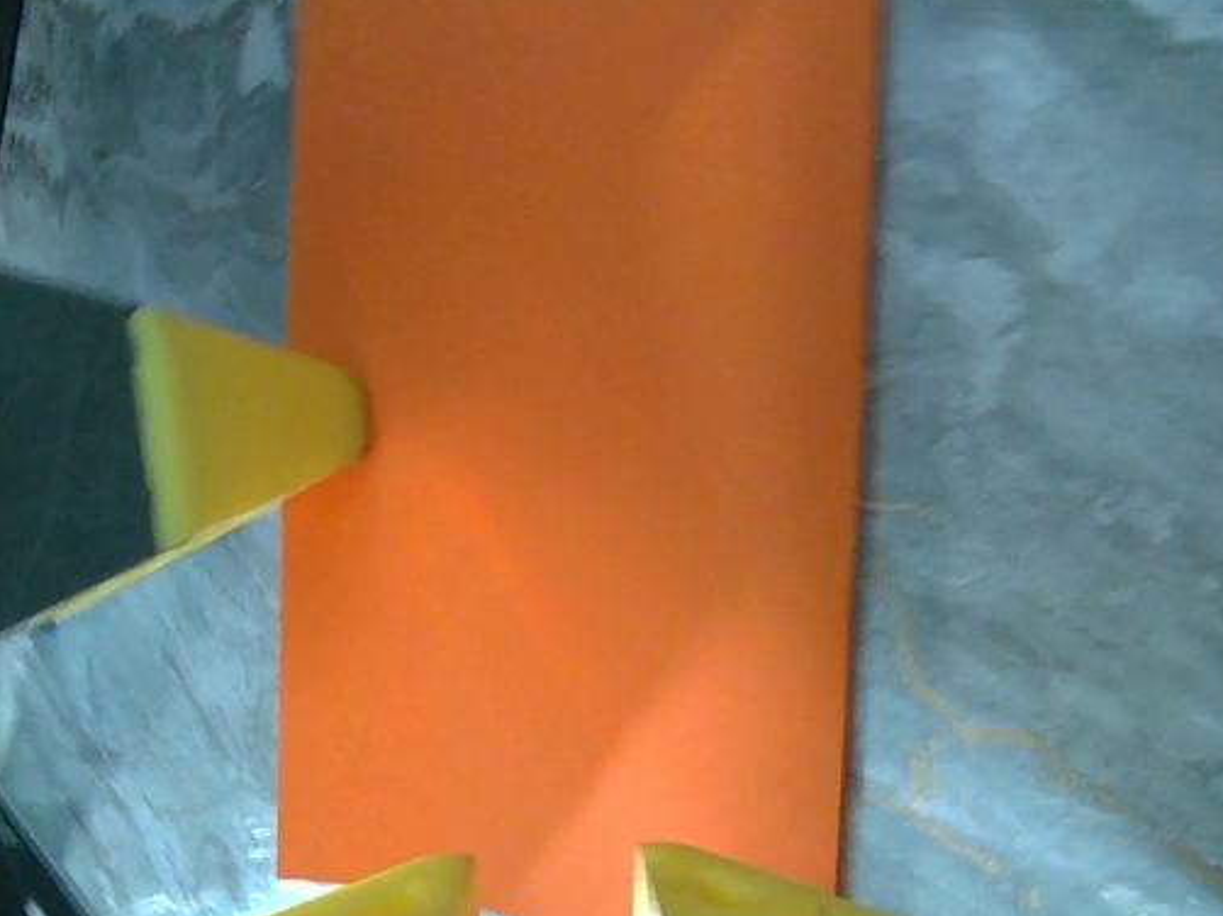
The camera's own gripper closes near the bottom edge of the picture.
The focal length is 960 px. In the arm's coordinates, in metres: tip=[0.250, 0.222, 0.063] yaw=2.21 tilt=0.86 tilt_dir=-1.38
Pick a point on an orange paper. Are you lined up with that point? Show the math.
Orange paper: at (583, 166)
Where the gripper would land if lowered straight down: (817, 771)
Error right in the image ≈ -0.035 m
Error up in the image ≈ 0.085 m
Image right, in the arm's axes = (cos(yaw), sin(yaw)) = (cos(2.21), sin(2.21)) = (-0.597, 0.803)
Image up, in the arm's axes = (-sin(yaw), cos(yaw)) = (-0.803, -0.597)
Move = error right × image right + error up × image up = -0.035 × (-0.597, 0.803) + 0.085 × (-0.803, -0.597) = (-0.047, -0.079) m
Goal = tip + move = (0.250, 0.222) + (-0.047, -0.079) = (0.203, 0.143) m
Distance to move = √((-0.047)² + (-0.079)²) = 0.092 m
Lined up (within 0.02 m)? 0.092 ≥ 0.02, so no
